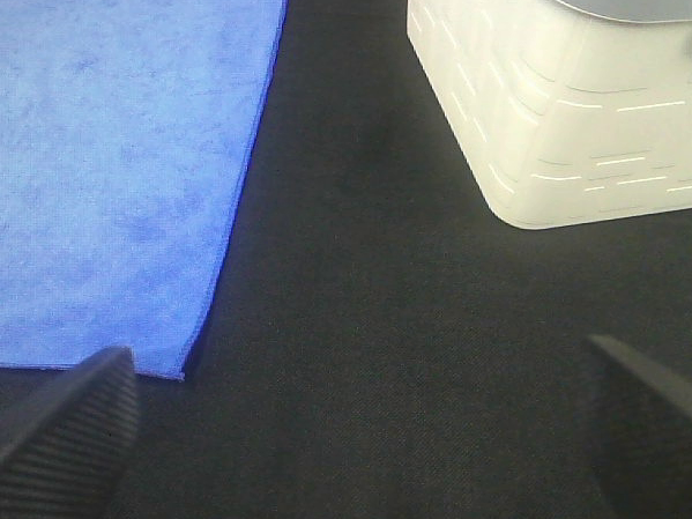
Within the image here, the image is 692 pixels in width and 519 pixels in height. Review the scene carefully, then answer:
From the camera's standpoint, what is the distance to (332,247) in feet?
1.402

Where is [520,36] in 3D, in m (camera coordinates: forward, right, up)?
(0.313, 0.096, 0.122)

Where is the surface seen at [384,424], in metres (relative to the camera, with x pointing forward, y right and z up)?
(0.349, 0.023, -0.098)

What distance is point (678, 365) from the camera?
0.366 metres

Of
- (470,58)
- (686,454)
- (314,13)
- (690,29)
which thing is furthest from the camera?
(314,13)

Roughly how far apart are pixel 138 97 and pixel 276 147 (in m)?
0.129

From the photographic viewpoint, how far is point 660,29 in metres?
0.274

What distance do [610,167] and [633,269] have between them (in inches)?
3.46

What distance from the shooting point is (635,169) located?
37.4cm

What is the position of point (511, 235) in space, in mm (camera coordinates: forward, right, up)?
(431, 124, 18)

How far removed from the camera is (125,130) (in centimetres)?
47.1

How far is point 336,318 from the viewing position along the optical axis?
0.392 metres

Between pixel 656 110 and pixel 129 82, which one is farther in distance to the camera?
pixel 129 82

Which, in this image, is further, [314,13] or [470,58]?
[314,13]

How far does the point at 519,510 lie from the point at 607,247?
0.664 ft

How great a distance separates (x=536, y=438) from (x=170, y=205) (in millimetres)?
293

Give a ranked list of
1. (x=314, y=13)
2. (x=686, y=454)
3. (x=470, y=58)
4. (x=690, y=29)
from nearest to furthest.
1. (x=686, y=454)
2. (x=690, y=29)
3. (x=470, y=58)
4. (x=314, y=13)

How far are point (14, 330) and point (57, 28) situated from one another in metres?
0.325

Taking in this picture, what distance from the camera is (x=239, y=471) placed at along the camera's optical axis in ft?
1.091

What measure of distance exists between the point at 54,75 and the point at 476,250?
39.3cm

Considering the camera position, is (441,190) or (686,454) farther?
(441,190)

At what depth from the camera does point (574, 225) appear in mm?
431

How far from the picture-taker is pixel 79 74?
1.673 ft
